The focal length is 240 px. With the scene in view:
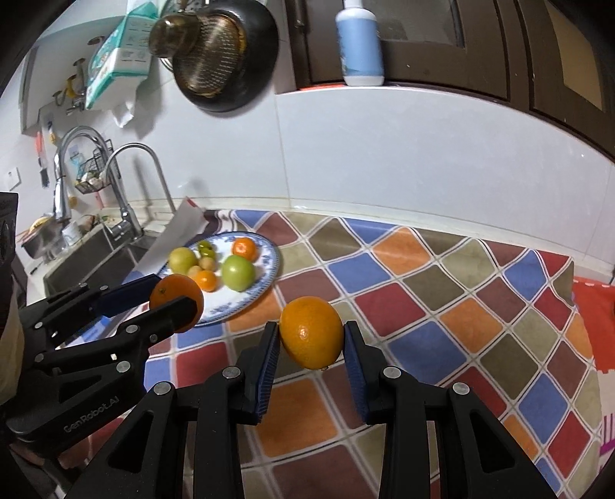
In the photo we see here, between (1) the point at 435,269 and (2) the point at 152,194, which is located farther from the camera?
(2) the point at 152,194

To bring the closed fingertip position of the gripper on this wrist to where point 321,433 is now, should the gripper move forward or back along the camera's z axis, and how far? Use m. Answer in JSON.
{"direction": "forward", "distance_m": 0.037}

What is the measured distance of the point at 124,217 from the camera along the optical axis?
50.8cm

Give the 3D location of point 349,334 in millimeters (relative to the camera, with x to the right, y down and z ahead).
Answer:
(18, 33, 106)

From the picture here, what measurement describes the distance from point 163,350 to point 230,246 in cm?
21.7

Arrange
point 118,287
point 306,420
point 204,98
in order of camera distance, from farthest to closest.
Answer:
1. point 204,98
2. point 306,420
3. point 118,287

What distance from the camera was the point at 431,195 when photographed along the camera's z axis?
0.31 m

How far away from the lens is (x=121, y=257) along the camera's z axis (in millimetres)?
496

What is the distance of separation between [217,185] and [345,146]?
0.28 meters

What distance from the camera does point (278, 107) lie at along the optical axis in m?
0.31

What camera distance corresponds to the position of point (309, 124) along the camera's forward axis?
30.9 cm

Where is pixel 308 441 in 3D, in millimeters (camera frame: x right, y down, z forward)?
(-3, 152, 160)

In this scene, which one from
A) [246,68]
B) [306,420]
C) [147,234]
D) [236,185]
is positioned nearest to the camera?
[306,420]

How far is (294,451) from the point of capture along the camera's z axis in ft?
0.51

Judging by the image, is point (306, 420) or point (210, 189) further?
point (210, 189)

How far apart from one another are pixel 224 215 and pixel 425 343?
0.41 meters

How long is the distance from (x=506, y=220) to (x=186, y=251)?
50.2 cm

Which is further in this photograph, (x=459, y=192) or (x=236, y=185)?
(x=236, y=185)

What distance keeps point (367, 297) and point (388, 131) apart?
226 millimetres

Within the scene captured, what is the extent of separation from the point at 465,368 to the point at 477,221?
222mm

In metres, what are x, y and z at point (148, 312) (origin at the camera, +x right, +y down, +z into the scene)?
(-0.090, 0.027, 0.107)

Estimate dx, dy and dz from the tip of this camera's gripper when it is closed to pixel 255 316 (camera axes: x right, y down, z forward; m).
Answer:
(-0.069, 0.028, 0.151)

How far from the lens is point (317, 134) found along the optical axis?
1.041ft

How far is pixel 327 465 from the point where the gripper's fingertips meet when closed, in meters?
0.13

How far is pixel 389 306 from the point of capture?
27.2 cm

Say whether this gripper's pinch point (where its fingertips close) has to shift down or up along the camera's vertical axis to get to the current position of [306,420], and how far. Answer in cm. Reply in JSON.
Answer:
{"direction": "down", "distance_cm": 10.2}

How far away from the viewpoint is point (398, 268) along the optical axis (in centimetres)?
32.3
